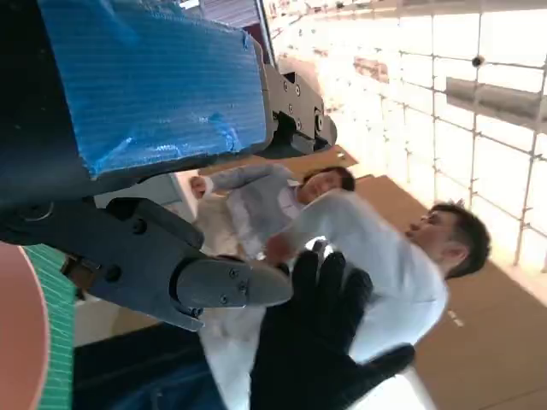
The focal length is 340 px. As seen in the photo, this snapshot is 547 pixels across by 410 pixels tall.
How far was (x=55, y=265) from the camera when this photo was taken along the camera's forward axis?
18.00 inches

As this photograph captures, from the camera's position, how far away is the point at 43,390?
36.6cm

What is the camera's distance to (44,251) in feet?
1.452

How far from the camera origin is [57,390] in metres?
0.386

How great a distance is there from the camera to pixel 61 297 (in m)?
0.448

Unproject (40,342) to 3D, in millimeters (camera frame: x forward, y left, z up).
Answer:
(268, 187, -109)

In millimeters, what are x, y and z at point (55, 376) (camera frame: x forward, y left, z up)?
(392, 256, -200)

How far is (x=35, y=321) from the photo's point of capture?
0.894ft

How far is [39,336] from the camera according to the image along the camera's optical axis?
0.269 m

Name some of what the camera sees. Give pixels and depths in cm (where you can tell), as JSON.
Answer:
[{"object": "bowl", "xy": [17, 334], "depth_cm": 26.4}, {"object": "glove", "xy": [320, 341]}]

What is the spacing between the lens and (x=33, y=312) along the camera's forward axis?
27.4 centimetres
